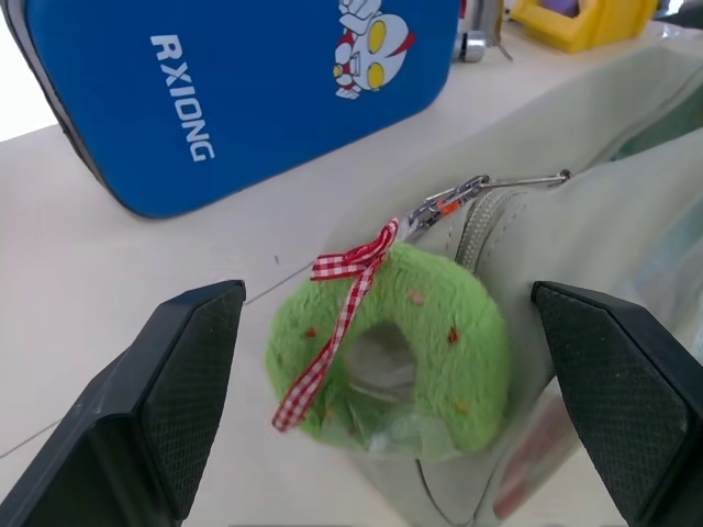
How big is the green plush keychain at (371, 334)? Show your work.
True size ≈ 5.9 cm
Edges: (274, 321), (509, 353)
Size in pixels = √((509 - 274)² + (353 - 321)²) = 237 px
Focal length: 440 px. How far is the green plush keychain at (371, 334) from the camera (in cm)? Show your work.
Distance = focal length · true size / size in pixels = 440 · 5.9 / 237 = 11.0 cm
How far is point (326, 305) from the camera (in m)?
0.11
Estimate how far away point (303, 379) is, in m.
0.11
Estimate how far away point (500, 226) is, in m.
0.11
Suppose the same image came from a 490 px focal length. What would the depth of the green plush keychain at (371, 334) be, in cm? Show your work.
Distance = focal length · true size / size in pixels = 490 · 5.9 / 237 = 12.2 cm
